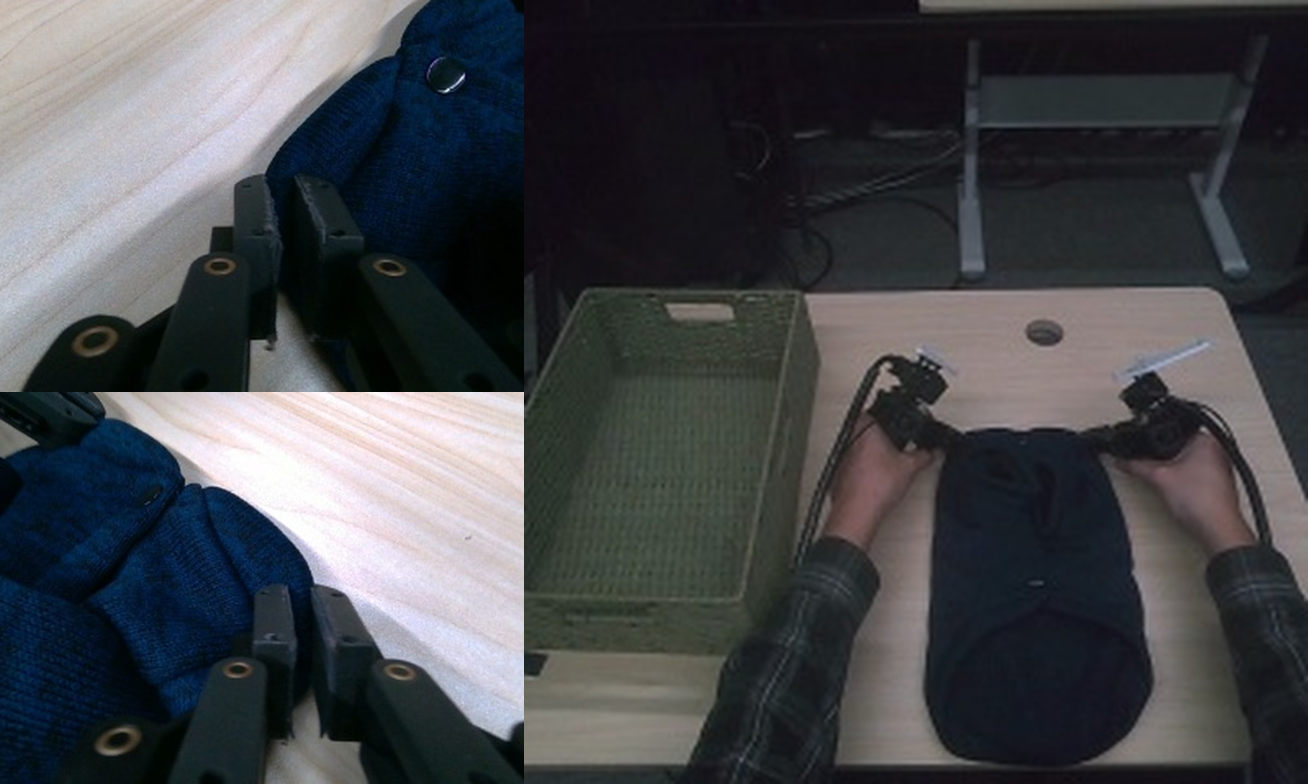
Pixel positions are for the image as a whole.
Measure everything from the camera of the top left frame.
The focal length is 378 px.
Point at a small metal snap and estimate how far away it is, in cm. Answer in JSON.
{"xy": [446, 75], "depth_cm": 10.4}
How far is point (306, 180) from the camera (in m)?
0.088
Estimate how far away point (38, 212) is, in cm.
10.6
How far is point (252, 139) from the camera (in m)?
0.125
